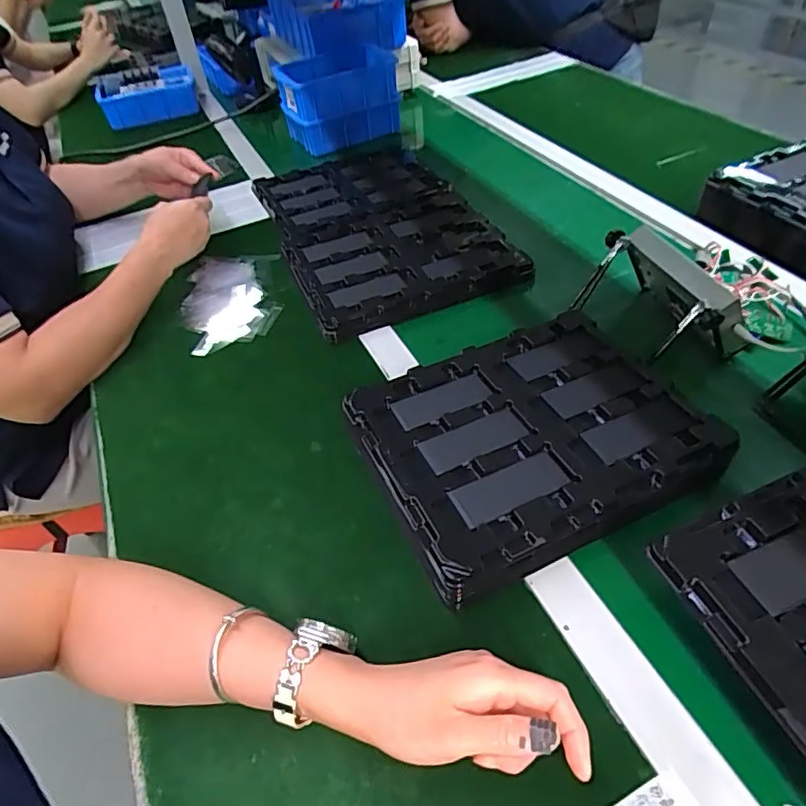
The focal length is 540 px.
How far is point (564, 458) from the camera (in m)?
0.473
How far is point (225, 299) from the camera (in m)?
0.694
